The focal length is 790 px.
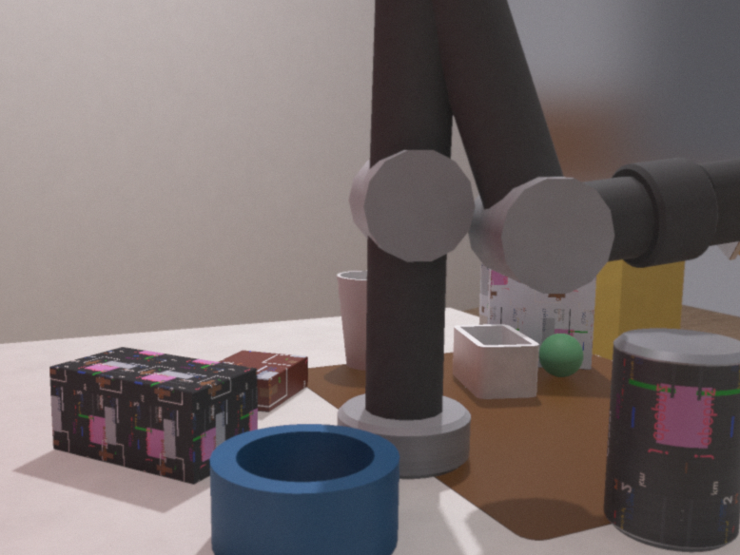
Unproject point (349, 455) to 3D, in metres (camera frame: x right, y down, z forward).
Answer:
(-0.012, 0.105, 0.468)

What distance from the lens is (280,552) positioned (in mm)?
391

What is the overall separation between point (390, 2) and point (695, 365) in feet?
0.93

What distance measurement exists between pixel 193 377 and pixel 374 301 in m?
0.13

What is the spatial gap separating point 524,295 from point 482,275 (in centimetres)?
8.1

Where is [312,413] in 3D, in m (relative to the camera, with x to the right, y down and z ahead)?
(-0.048, 0.113, 0.658)

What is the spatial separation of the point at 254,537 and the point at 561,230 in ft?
0.82

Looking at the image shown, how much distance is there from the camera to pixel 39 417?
0.64 m

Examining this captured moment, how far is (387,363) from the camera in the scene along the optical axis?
20.92 inches

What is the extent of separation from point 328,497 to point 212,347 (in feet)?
1.71

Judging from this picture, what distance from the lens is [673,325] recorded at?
2437 millimetres

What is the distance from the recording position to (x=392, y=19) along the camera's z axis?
1.645 feet

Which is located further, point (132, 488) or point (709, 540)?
point (132, 488)

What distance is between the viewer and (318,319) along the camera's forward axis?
1045 millimetres

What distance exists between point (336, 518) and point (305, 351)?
0.49 metres

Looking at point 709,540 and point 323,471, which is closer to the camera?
point 709,540

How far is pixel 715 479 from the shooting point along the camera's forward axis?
42.0 centimetres

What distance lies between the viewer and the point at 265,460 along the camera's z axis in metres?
0.47

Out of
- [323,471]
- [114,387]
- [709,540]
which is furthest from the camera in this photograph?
[114,387]

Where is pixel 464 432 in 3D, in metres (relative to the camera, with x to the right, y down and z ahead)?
(0.064, 0.106, 0.539)

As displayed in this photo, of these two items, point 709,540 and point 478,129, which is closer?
point 709,540

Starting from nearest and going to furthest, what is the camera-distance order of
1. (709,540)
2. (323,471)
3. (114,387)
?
(709,540) < (323,471) < (114,387)

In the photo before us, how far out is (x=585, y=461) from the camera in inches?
22.01
